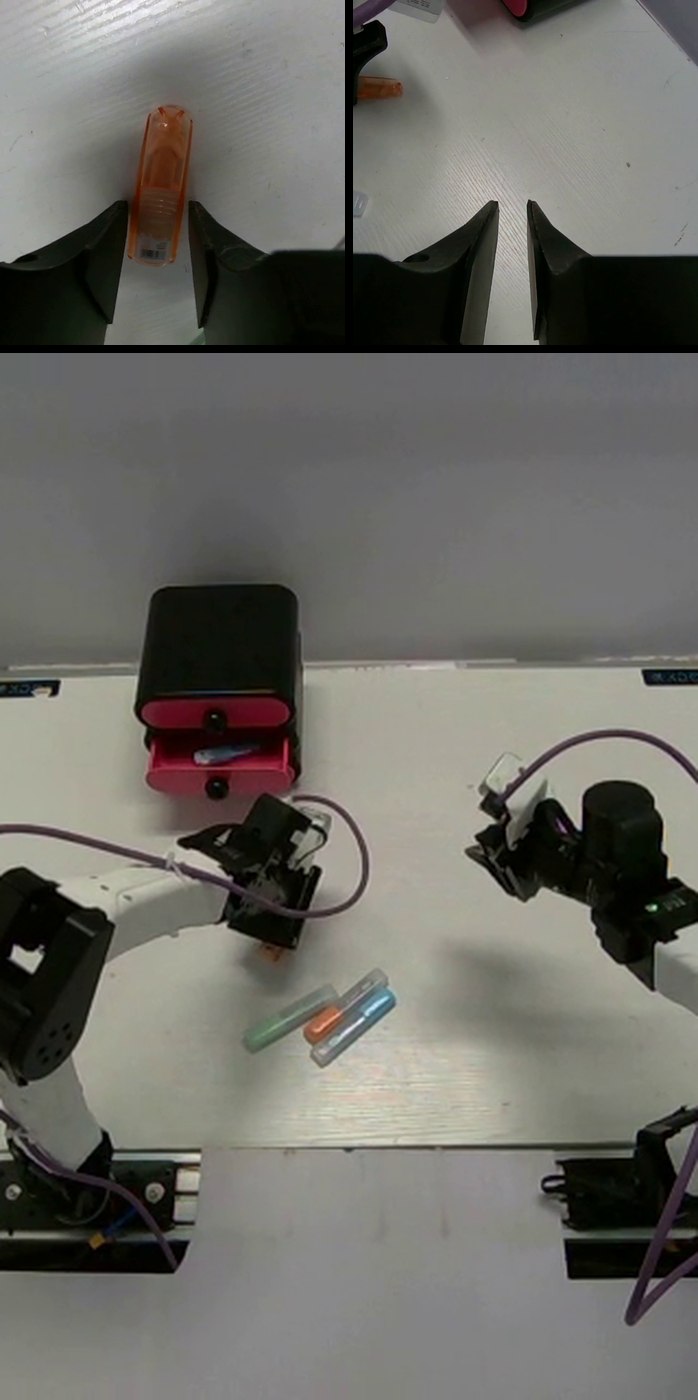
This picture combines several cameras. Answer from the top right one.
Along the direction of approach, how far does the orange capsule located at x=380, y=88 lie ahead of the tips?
188 mm
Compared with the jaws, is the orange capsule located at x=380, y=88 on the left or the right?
left
